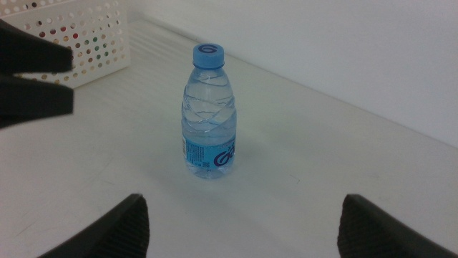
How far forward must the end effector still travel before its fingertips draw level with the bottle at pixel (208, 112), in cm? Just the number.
22.9

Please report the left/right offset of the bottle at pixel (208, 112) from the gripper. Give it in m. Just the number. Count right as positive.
-0.029

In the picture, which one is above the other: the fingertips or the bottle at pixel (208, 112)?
the bottle at pixel (208, 112)

